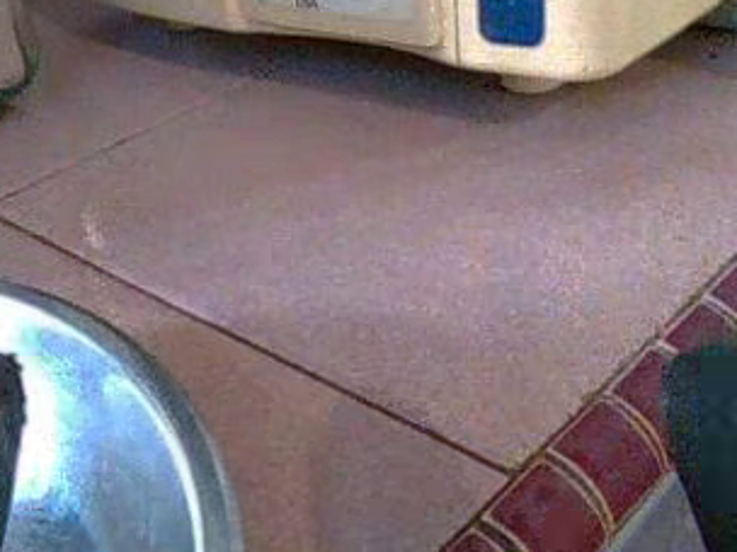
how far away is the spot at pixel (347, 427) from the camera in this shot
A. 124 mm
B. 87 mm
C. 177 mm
C.
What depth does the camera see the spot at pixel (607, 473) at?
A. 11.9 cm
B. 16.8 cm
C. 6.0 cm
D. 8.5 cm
B.
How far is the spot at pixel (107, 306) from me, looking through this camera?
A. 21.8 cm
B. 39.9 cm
A.
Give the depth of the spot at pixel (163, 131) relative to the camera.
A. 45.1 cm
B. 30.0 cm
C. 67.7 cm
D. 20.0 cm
B.
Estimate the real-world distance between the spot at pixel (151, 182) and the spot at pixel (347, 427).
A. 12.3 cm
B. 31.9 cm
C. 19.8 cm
A.
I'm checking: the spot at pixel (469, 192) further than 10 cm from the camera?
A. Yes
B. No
A.
